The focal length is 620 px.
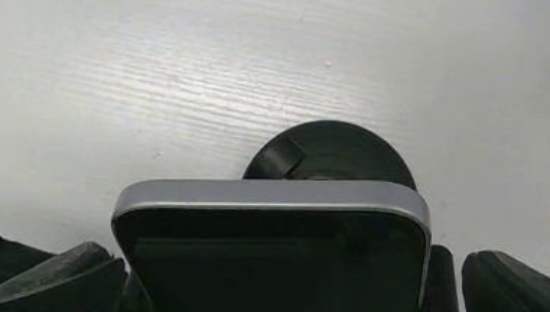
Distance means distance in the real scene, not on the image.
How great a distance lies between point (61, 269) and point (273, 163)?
0.264 meters

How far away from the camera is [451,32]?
392 millimetres

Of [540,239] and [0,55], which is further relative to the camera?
[0,55]

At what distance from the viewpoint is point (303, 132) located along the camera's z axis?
1.258ft

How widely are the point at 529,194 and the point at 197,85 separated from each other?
0.723ft

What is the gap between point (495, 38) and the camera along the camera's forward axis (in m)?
0.389

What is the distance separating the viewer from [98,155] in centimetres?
40.5

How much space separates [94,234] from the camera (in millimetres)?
403

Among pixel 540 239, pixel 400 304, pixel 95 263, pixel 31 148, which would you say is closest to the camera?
pixel 95 263

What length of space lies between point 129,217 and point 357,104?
0.274 m

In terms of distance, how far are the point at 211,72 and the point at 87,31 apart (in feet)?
0.281

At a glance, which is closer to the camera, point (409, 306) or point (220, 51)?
point (409, 306)

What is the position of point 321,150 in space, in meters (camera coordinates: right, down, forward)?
(0.029, -0.003, 0.380)

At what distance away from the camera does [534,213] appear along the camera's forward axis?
0.382 meters

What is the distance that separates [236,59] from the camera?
1.317 feet

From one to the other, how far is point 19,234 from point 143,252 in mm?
293

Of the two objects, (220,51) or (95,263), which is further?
(220,51)

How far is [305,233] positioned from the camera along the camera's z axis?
0.470 ft

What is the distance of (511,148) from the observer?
0.385 meters

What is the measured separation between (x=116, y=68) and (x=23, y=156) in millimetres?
83

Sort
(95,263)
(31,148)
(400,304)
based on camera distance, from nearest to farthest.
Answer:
1. (95,263)
2. (400,304)
3. (31,148)

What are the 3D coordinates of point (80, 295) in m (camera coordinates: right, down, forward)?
(-0.038, 0.028, 0.123)

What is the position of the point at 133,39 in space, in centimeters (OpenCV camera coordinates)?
(-9.0, -7.4, 40.7)
